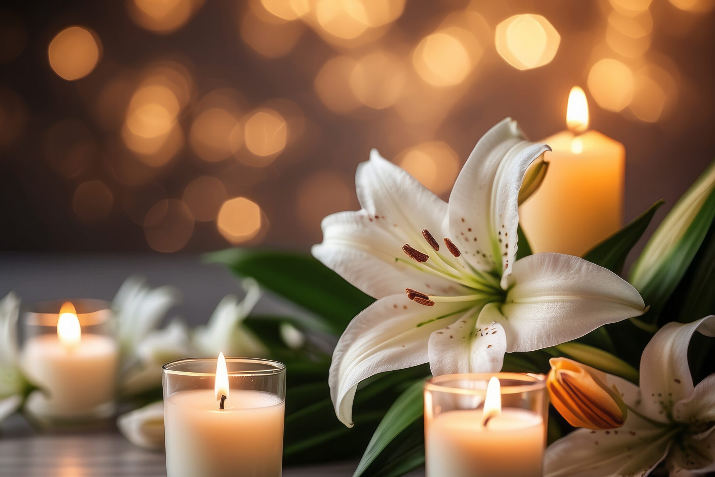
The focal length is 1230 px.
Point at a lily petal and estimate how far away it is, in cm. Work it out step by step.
Location: (492, 198)
Edge pixels: (477, 268), (508, 118)
Size in the image = sqrt((508 - 477)**2 + (268 - 118)**2) = 153 px
Physical size ~ 7.0 cm
Distance = focal length * physical size / size in the image = 1230 * 7.0 / 153 = 56.3 cm
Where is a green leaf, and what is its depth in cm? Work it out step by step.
Location: (298, 282)
Edge pixels: (207, 254), (362, 309)
Size in the image = sqrt((362 - 207)**2 + (309 - 254)**2) = 164 px
Physical size ~ 9.3 cm
Distance = focal length * physical size / size in the image = 1230 * 9.3 / 164 = 69.8 cm
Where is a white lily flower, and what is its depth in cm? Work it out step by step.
Location: (455, 272)
Edge pixels: (315, 257), (635, 289)
Size in the image = sqrt((635 - 315)**2 + (289 - 257)**2) = 322 px
Physical size ~ 14.9 cm
Distance = focal length * physical size / size in the image = 1230 * 14.9 / 322 = 56.9 cm
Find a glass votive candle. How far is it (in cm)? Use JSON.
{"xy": [485, 446], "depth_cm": 52.8}
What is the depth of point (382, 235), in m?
0.592
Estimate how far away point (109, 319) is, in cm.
78.7
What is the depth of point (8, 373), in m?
0.761
